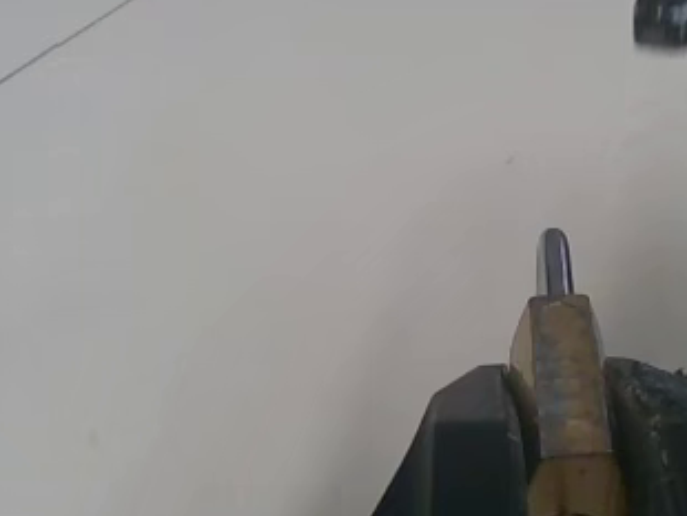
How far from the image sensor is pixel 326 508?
0.739 feet

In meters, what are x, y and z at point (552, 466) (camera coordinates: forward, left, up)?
(0.080, -0.020, -0.020)

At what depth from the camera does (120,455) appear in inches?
9.21

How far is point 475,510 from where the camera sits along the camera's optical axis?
0.068 m

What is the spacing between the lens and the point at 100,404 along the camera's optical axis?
0.808ft

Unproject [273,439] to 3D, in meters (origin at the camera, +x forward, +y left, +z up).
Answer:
(0.241, 0.019, -0.050)

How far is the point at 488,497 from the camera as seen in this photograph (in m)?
0.069

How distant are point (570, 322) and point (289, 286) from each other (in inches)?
7.69

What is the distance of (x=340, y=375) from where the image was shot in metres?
0.260

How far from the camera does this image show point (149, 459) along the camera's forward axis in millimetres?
234

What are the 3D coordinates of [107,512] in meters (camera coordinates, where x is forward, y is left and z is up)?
(0.221, 0.057, -0.063)

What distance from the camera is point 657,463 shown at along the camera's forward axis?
7.1 centimetres

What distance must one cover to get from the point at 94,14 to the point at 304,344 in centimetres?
23.3

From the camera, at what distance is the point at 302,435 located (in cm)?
24.2

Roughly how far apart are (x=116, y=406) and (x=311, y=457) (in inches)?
2.15
